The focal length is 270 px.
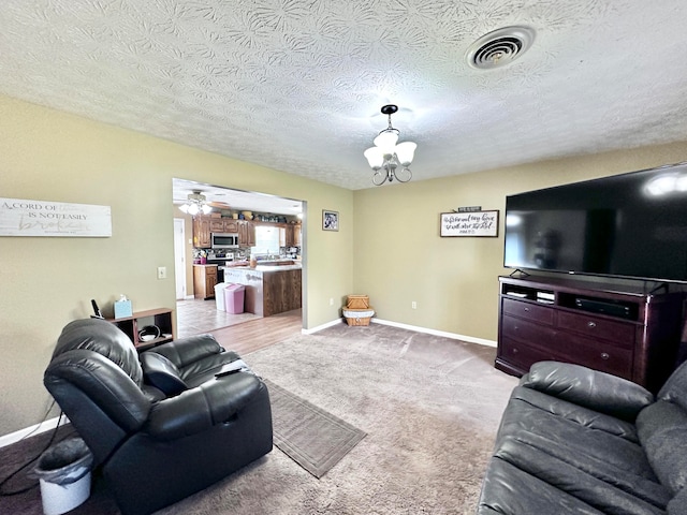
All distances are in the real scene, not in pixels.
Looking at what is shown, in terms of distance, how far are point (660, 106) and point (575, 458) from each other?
2448 mm

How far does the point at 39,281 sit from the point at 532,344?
436cm

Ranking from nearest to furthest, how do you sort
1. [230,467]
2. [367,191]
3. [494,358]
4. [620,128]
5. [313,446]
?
[230,467], [313,446], [620,128], [494,358], [367,191]

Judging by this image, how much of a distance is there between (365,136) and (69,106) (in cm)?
229

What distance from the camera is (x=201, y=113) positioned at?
6.76 feet

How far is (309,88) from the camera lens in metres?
1.71

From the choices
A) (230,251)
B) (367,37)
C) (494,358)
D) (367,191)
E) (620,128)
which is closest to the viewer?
(367,37)

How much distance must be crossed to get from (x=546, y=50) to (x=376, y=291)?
392 centimetres

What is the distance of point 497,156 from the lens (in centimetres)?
305

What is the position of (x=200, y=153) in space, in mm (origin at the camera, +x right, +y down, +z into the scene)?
(-1560, -1127, 2918)

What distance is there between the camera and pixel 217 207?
752 cm

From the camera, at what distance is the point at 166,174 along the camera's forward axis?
2684 millimetres

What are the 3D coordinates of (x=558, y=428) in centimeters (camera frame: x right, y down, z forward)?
(109, 87, 136)

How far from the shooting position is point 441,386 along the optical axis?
2703mm

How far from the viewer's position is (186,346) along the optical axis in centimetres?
223

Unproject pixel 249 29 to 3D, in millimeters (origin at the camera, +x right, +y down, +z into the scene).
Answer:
(-433, -1052, 1236)

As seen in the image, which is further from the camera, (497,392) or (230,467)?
(497,392)

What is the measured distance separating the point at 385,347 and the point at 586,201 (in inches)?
108

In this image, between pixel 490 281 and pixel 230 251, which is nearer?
pixel 490 281

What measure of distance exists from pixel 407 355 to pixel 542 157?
2.87m

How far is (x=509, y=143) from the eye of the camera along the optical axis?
2.65 metres

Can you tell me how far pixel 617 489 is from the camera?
3.36 ft
